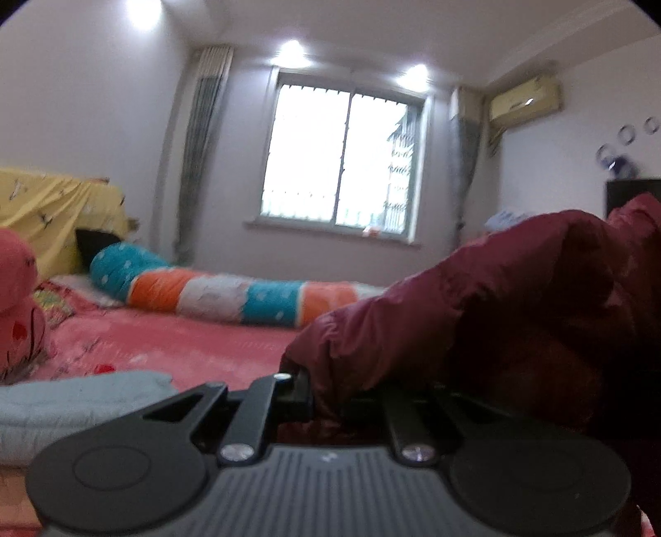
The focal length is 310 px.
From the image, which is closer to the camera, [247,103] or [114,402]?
[114,402]

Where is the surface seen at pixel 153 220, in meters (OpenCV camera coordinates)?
(-1.432, -0.579, 2.196)

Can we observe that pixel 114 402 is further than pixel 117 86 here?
No

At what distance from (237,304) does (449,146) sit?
7.712 feet

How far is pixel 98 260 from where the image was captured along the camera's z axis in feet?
3.231

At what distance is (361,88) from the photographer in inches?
93.76

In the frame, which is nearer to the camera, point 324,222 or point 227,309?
point 227,309

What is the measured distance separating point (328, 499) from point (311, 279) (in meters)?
2.487

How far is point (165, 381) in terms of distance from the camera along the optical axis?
15.32 inches

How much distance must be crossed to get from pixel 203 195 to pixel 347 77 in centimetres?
165.6

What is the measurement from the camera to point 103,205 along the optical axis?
1287mm

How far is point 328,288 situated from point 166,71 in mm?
2252

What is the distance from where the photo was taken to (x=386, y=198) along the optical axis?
101.50 inches

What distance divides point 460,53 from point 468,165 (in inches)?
39.21

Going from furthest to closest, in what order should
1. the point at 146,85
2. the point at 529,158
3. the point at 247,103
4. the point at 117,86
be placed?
the point at 247,103 → the point at 529,158 → the point at 146,85 → the point at 117,86

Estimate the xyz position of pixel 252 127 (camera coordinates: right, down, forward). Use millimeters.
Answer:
(-641, -1393, 2301)

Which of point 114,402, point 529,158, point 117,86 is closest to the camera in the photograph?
point 114,402

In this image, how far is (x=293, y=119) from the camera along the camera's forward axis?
2.409 m

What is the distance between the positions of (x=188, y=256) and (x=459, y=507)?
260.6 centimetres

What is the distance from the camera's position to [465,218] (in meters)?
2.410

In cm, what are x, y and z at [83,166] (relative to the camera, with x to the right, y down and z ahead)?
(-141.4, -72.2, 124.4)

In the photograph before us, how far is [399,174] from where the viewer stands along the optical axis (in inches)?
100.78

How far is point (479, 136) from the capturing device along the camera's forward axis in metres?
2.250
